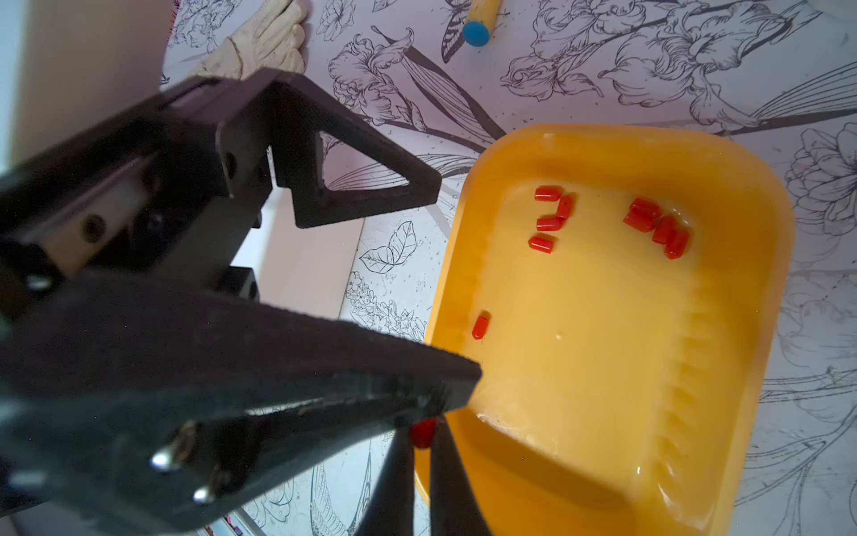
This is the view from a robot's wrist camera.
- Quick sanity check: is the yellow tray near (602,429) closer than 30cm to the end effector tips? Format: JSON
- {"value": true}
